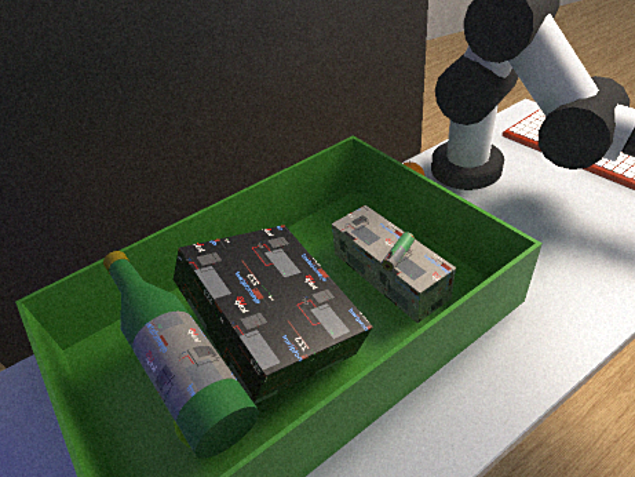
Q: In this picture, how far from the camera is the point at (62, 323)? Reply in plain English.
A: Its depth is about 70.7 cm.
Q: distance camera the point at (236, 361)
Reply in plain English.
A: Its depth is about 56.7 cm.
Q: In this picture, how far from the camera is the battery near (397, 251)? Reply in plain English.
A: It's roughly 68.1 cm from the lens.
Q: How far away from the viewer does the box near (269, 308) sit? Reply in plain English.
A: About 59.6 cm.
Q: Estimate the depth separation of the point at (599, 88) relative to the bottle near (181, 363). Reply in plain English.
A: The point at (599, 88) is farther by 24.3 cm.
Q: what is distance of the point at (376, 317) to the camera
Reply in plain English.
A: Close to 71.0 cm.
